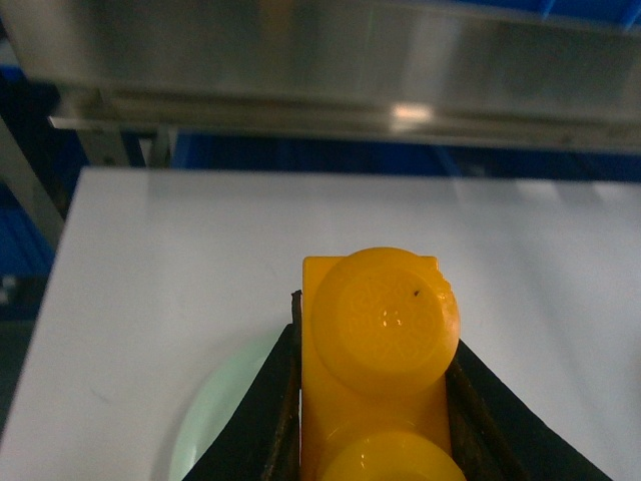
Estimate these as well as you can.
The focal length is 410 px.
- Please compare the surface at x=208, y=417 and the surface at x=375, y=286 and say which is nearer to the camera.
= surface at x=375, y=286
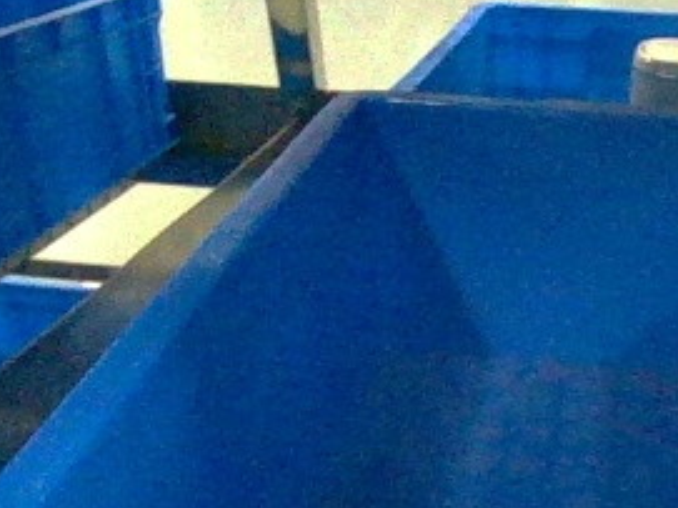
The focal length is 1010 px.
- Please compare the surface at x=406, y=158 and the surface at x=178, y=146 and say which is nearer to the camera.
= surface at x=406, y=158
